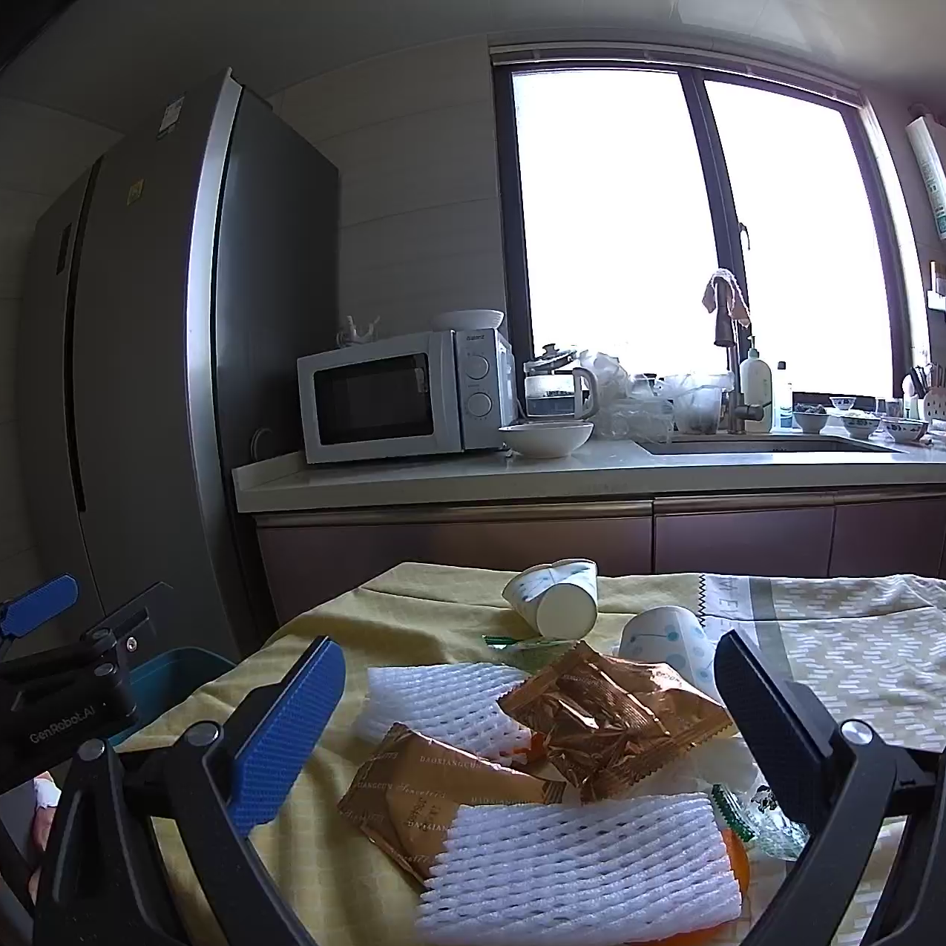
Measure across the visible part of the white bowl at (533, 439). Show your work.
Actual size ≈ 16.1 cm
Edge pixels: (501, 439), (587, 439)
Size in pixels = 587 - 501 = 86 px
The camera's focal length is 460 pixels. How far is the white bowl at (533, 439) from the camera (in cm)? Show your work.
Depth = focal length * actual size / size in pixels = 460 * 16.1 / 86 = 86.1 cm
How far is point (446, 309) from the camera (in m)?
1.177
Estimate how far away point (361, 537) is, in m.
0.740
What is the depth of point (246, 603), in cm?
77.4
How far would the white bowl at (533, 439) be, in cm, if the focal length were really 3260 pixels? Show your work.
Depth = focal length * actual size / size in pixels = 3260 * 16.1 / 86 = 610.3 cm
